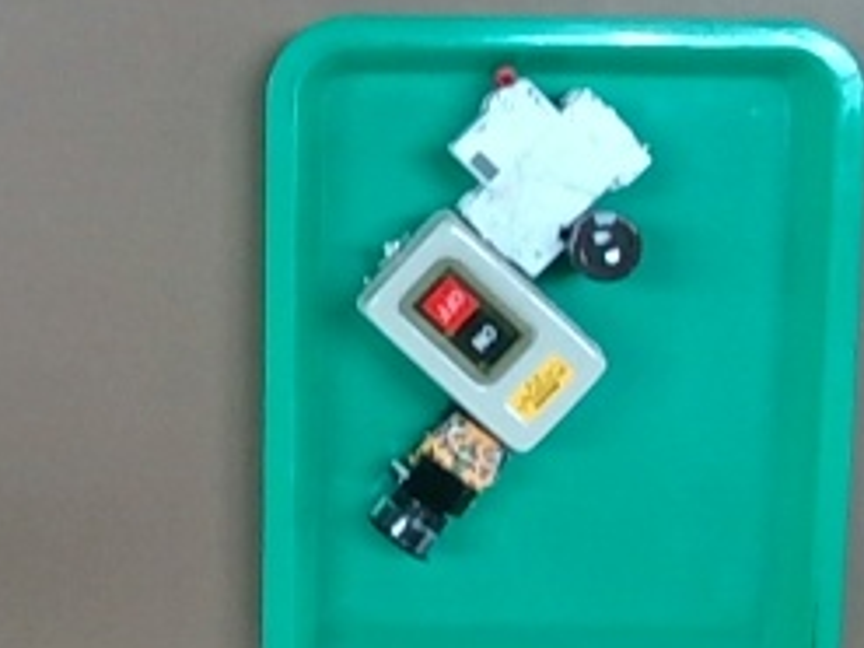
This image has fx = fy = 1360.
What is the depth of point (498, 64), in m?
0.60
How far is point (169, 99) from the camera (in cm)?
61.5
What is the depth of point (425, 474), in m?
0.60
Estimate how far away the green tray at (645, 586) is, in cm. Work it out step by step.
Physical span ≈ 26.0 cm
Opposite edges: (268, 380), (852, 385)
Span in the image = √((852 - 268)² + (385 - 380)²) = 584 px
Distance = focal length × physical span / span in the image = 1360 × 26.0 / 584 = 60.5 cm
